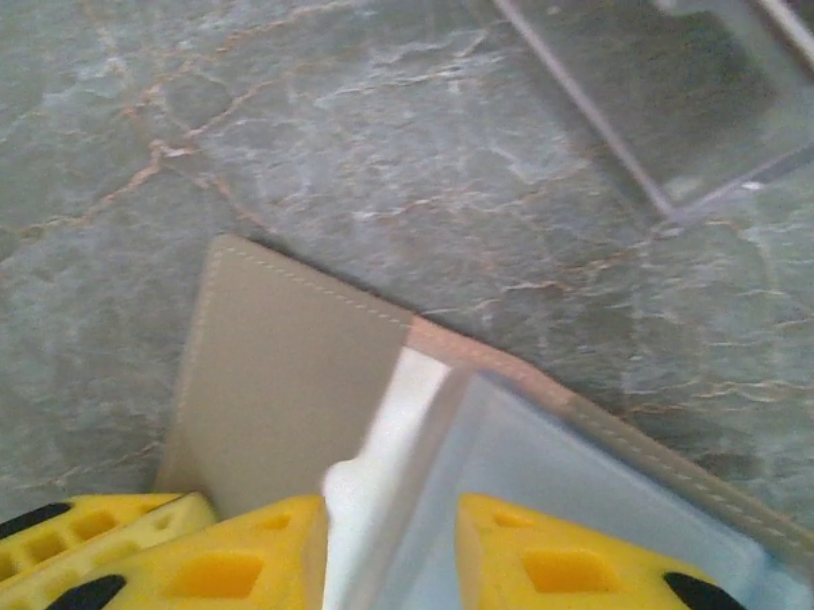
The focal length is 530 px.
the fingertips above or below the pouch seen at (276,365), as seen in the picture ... below
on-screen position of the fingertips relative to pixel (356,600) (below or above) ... above
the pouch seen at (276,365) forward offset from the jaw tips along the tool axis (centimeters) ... 6.0
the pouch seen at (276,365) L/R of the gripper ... left
